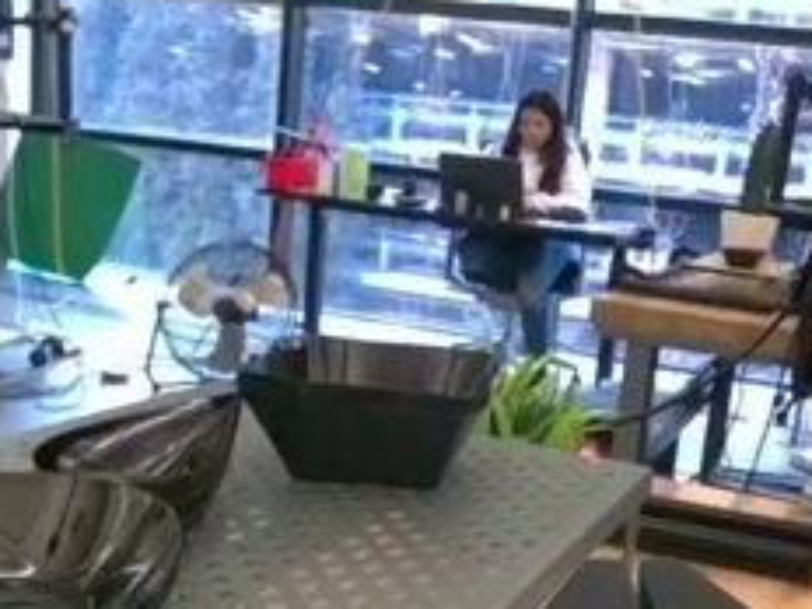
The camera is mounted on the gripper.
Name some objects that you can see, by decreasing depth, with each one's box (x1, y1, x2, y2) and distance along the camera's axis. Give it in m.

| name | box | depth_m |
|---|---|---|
| green panel | [4, 133, 144, 280] | 4.536 |
| black monitor | [438, 154, 525, 224] | 3.903 |
| green plant | [486, 357, 592, 452] | 0.546 |
| black plastic bowl | [238, 336, 497, 490] | 0.390 |
| black plastic bowl | [35, 392, 242, 525] | 0.345 |

